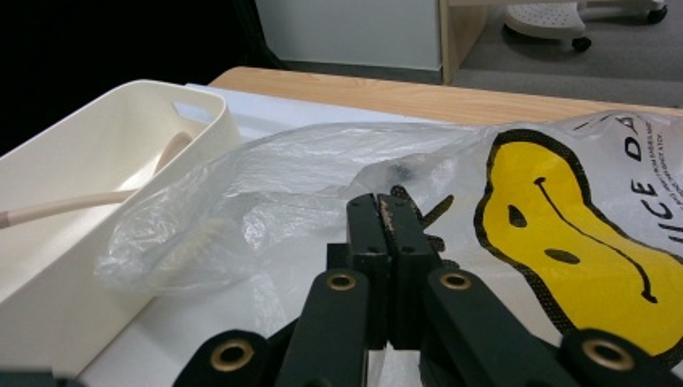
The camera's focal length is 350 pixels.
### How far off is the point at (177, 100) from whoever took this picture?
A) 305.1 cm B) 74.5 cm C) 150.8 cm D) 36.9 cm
D

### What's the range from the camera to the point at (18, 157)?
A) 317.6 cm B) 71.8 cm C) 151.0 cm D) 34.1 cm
D

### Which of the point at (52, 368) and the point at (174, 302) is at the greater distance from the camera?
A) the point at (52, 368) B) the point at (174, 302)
B

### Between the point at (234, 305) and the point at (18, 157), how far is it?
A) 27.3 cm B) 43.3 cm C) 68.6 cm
A

